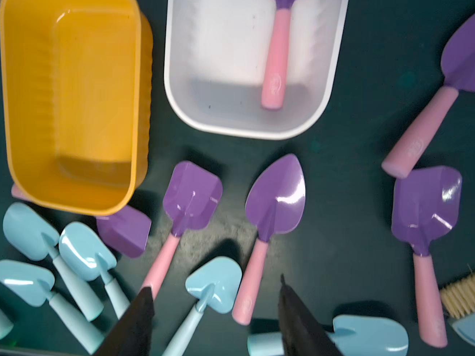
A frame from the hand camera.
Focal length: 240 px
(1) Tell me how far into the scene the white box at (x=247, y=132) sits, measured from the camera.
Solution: 24.7 cm
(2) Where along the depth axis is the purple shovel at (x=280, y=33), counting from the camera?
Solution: 26.3 cm
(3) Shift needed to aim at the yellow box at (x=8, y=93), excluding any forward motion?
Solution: left 23.3 cm, up 3.5 cm
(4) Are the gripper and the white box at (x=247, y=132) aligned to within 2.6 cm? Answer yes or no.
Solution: no
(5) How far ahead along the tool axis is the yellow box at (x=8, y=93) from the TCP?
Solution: 22.0 cm
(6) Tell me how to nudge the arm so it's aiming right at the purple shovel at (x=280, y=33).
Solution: right 7.3 cm, up 9.1 cm
